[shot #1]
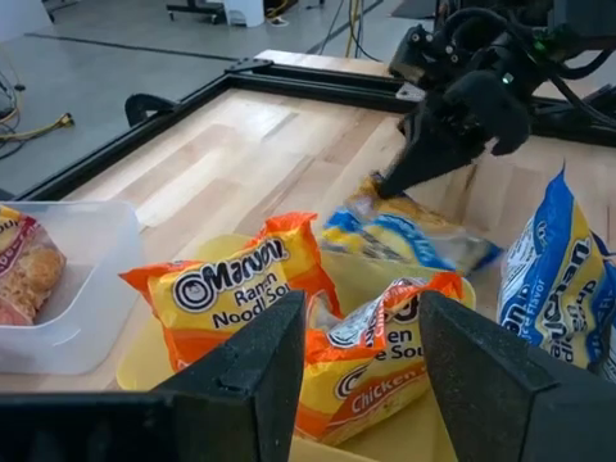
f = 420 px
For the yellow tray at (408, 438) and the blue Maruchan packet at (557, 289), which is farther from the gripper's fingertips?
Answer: yellow tray
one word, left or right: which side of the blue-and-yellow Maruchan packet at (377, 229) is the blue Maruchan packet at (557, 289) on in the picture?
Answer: right
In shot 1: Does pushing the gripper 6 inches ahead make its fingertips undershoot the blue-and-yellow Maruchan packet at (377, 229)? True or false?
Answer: true
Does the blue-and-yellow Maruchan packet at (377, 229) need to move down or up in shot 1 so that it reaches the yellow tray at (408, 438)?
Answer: down
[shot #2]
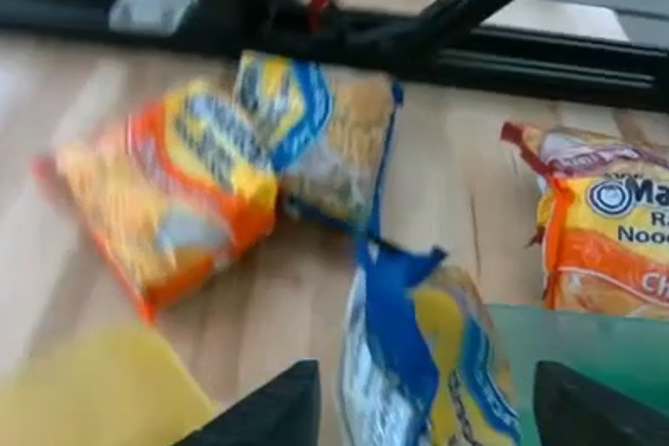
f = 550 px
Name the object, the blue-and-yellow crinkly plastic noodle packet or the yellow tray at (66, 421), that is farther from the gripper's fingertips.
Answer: blue-and-yellow crinkly plastic noodle packet
